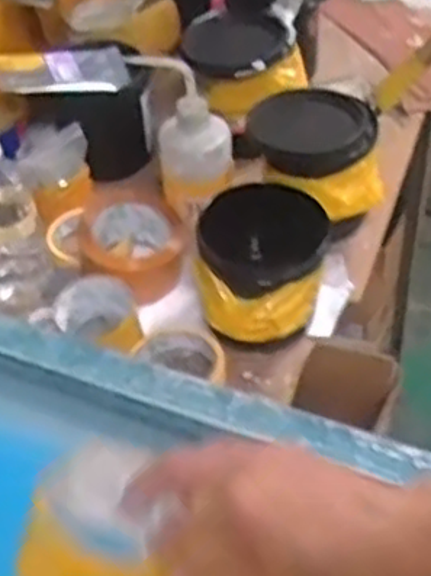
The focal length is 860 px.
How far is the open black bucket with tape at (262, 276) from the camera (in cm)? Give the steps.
Endpoints: (259, 182), (259, 350)
Actual size ≈ 15.9 cm
Apparent size = 350 − 182 = 168 px
Depth = focal length × actual size / apparent size = 860 × 15.9 / 168 = 81.4 cm
